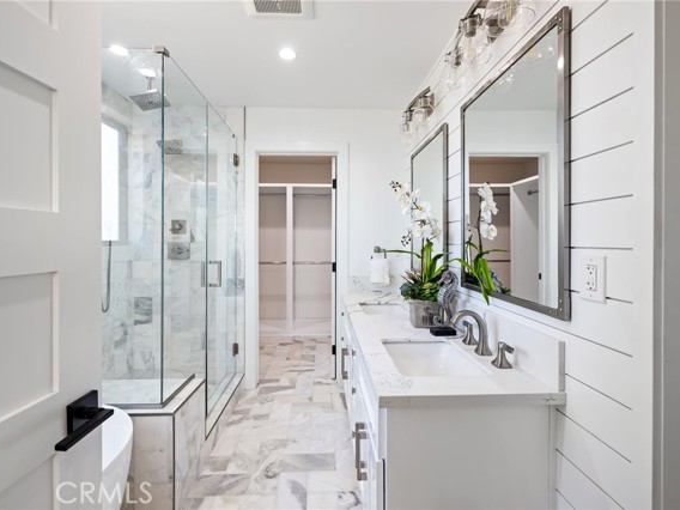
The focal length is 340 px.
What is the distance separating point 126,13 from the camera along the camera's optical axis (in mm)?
1665

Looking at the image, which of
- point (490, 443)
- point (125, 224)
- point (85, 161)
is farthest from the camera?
point (125, 224)

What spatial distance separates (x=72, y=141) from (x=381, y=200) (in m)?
2.49

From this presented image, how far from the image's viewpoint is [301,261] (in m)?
4.52

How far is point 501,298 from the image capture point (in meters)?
1.40

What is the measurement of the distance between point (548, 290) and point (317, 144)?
2286mm

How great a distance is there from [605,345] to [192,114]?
243 cm

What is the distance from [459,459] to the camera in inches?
40.0

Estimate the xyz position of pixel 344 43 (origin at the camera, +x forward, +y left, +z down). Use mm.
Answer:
(1939, -23, -1218)

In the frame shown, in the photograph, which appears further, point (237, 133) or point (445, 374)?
point (237, 133)

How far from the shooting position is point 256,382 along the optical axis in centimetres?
298

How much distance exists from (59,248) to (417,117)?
2.15m

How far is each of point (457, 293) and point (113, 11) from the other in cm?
228

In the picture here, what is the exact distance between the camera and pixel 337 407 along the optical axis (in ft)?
8.56

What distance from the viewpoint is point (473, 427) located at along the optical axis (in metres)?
1.02

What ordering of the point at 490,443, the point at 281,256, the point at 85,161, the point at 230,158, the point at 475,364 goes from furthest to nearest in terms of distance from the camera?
the point at 281,256 → the point at 230,158 → the point at 475,364 → the point at 490,443 → the point at 85,161

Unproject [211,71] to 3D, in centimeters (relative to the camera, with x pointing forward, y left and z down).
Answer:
(228, 88, -125)

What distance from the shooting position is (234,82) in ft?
7.96

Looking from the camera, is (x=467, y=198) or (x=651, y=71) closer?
(x=651, y=71)

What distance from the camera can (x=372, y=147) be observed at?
2961 millimetres

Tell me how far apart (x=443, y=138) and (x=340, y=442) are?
1988 millimetres

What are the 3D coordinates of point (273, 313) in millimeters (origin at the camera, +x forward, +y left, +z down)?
(4531, 901, 788)

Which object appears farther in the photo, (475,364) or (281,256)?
(281,256)
